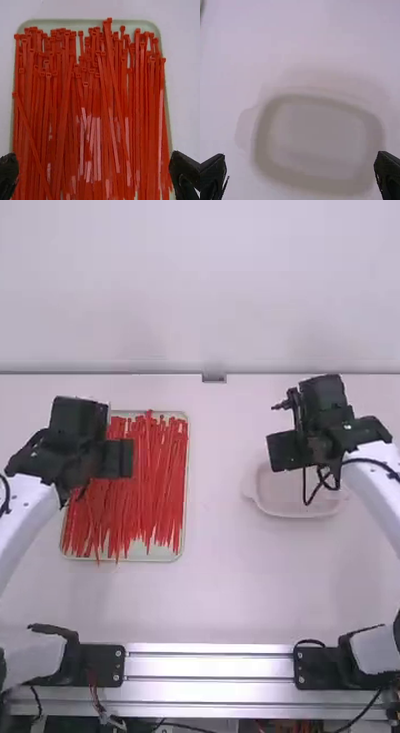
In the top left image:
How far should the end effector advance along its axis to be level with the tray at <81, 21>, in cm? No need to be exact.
about 27 centimeters
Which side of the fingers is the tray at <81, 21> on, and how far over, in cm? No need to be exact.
left by 2 centimeters
